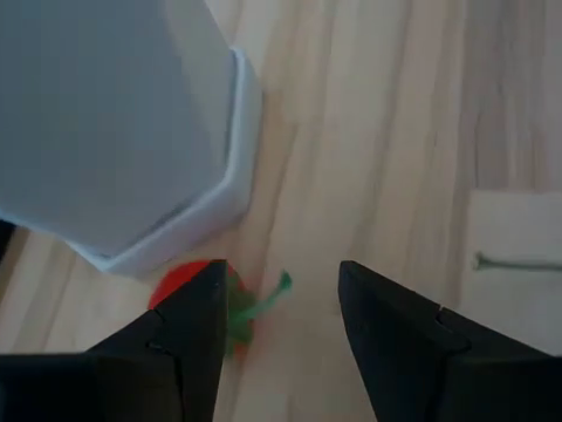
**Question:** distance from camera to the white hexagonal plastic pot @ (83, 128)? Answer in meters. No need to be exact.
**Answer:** About 0.10m from the camera.

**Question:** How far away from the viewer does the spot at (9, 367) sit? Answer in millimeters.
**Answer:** Around 32mm.

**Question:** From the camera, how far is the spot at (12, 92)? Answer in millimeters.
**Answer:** The spot at (12, 92) sits about 81mm away.

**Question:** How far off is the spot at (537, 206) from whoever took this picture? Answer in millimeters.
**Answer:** I'd estimate 129mm.

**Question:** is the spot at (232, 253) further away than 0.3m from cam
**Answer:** No.

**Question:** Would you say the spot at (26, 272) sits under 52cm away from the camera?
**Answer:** Yes.

